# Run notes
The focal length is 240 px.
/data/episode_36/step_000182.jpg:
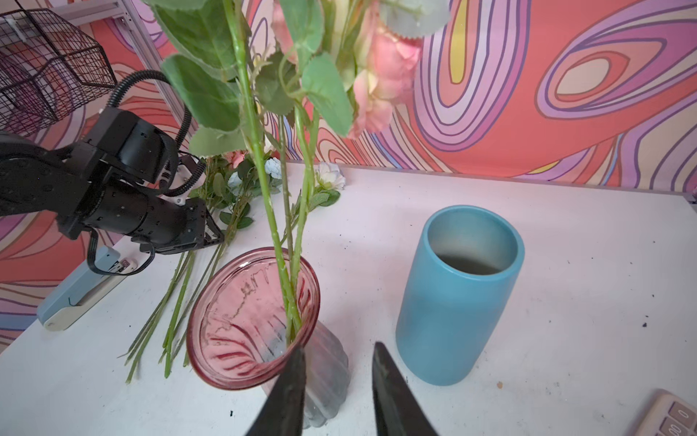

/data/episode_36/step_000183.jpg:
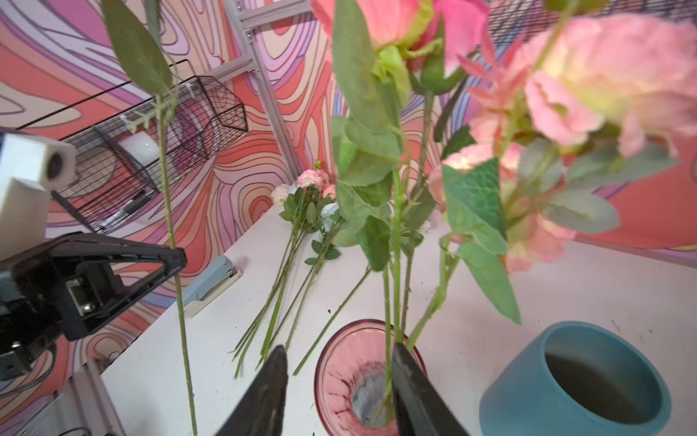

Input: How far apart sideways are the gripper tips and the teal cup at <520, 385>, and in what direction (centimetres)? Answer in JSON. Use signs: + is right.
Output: {"right_cm": 16.5}
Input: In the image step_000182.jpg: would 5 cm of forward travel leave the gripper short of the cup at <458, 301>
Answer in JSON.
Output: {"estimate": true}
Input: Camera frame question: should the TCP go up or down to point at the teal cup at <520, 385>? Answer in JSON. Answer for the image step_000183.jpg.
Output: {"estimate": "down"}
